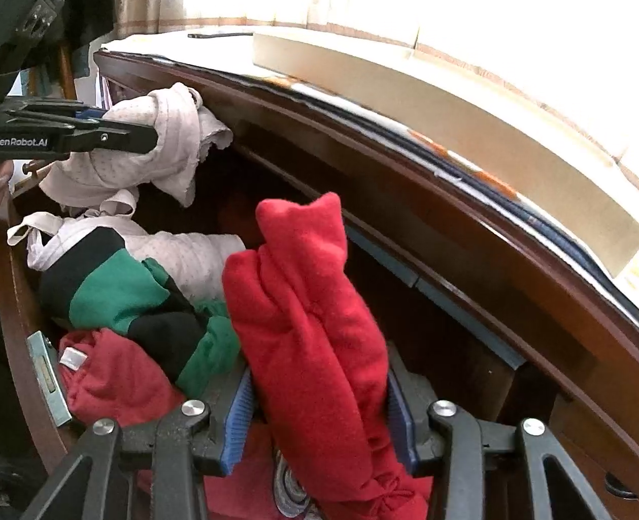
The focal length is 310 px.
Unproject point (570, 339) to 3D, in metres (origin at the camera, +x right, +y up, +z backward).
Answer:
(0.111, -0.034, -0.101)

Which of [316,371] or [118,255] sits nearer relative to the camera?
[316,371]

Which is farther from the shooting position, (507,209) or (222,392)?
(507,209)

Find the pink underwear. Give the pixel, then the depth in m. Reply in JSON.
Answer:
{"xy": [175, 133], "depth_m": 0.185}

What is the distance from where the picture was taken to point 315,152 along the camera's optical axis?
6.35 inches

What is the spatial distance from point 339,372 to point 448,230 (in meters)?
0.077

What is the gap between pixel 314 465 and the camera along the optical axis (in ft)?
0.304

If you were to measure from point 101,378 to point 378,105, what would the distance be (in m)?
0.196

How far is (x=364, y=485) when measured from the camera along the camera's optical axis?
0.091 m

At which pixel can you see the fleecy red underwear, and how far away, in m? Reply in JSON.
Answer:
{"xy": [312, 314], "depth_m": 0.100}

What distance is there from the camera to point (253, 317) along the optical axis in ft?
0.334

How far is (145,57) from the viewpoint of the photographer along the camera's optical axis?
10.25 inches

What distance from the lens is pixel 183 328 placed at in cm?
14.2

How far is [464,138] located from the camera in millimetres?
130

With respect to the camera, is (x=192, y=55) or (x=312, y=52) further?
(x=192, y=55)

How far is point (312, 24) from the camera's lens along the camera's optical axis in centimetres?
68.3

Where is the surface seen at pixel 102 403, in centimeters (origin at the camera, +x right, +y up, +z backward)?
(-9.2, -6.0, -9.9)

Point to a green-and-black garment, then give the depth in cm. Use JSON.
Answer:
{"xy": [130, 299], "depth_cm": 13.1}

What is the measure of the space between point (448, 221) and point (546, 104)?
0.579m

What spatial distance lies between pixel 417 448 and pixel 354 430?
0.027m
